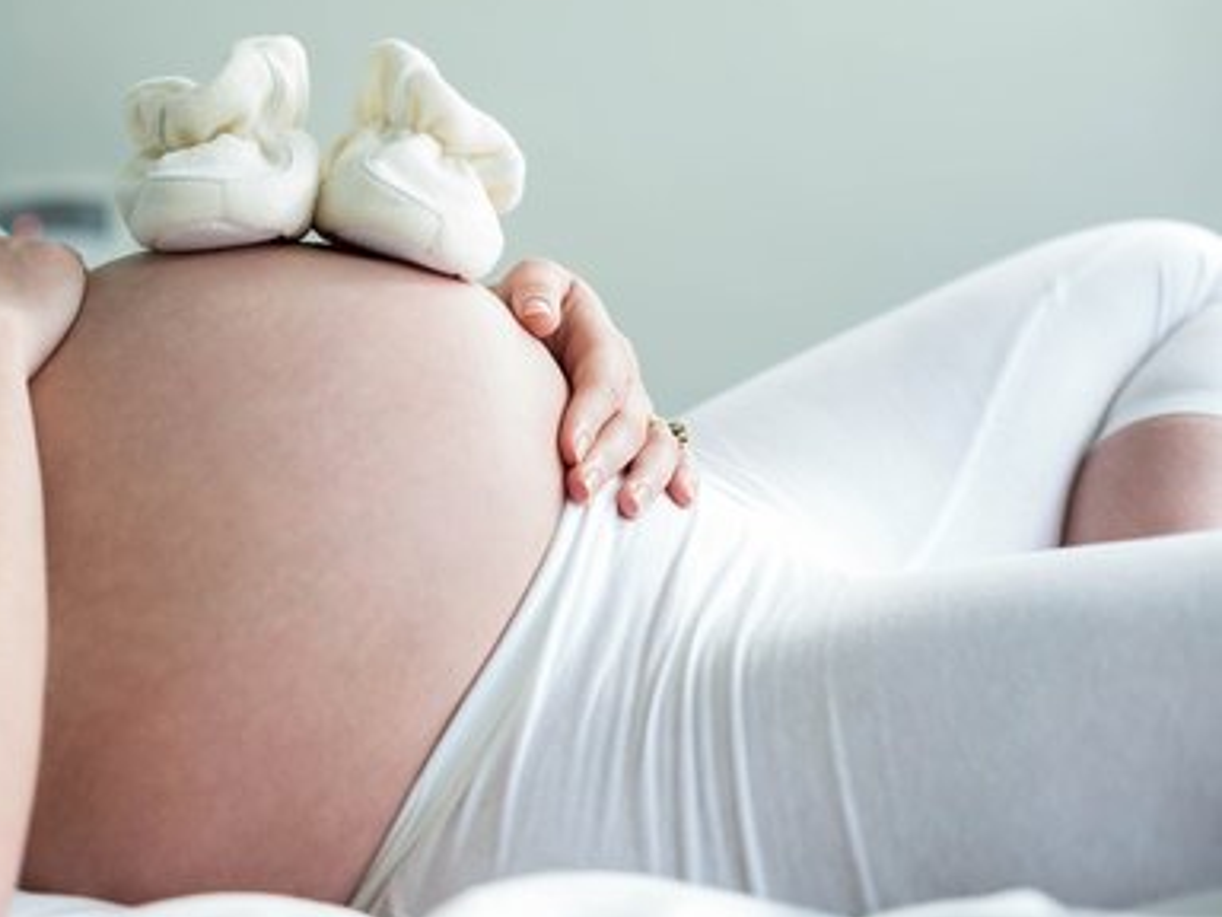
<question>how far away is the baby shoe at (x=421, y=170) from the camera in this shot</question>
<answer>4.1 feet</answer>
